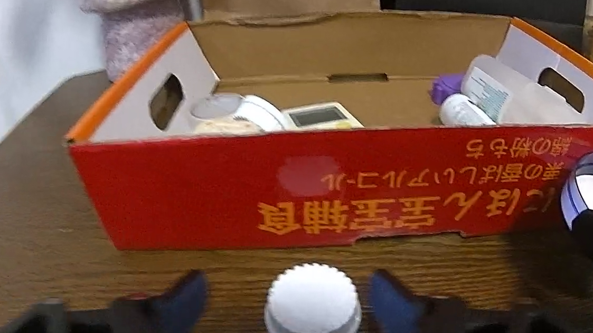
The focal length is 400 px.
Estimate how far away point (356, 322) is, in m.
0.154
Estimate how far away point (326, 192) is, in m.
0.173
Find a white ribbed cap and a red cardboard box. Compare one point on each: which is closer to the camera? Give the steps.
White ribbed cap: pixel (313, 316), depth ~ 14.7 cm
Red cardboard box: pixel (343, 198), depth ~ 17.4 cm
Comparison: 14.7 < 17.4
Closer to the camera: white ribbed cap
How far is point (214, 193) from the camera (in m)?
0.175
